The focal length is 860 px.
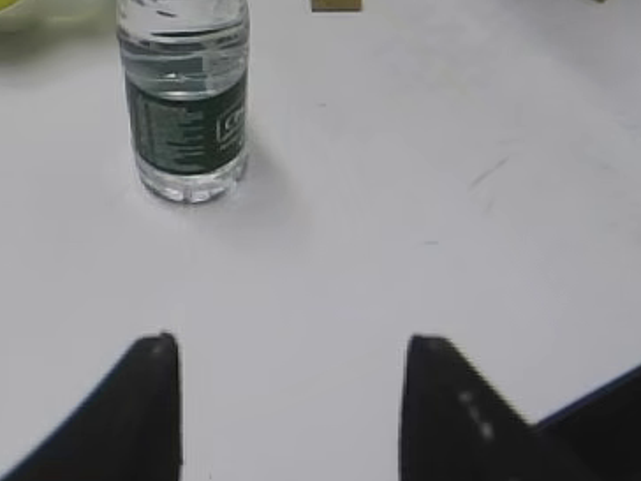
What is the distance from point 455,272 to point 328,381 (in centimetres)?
8.7

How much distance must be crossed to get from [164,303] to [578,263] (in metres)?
0.203

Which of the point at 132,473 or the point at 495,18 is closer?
the point at 132,473

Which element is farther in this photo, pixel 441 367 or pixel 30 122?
pixel 30 122

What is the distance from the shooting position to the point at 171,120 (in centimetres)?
38.5

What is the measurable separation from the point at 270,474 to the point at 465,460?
28.6 cm

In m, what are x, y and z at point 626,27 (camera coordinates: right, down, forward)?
(0.190, -0.133, 0.546)

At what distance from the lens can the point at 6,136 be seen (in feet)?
1.498

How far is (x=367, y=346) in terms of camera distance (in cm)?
40.2

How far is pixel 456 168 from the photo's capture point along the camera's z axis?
1.535 ft

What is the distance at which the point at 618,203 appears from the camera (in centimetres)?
46.2

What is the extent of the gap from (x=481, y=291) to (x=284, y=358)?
0.102 m

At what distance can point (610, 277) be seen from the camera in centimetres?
43.4

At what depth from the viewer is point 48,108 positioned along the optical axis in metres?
0.471

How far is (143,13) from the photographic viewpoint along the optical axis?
0.347 m

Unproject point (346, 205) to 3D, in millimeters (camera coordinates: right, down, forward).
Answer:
(13, -18, 447)

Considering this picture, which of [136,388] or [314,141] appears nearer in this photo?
[136,388]
